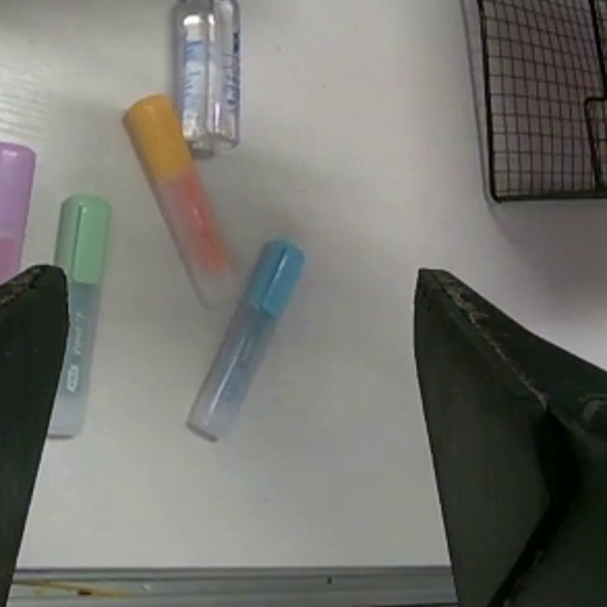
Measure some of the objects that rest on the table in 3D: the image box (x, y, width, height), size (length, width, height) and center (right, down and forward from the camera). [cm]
orange capped tube: [124, 95, 110, 212]; [11.8, 2.4, 1.6]; [-6.6, -5.4, 44.0] cm

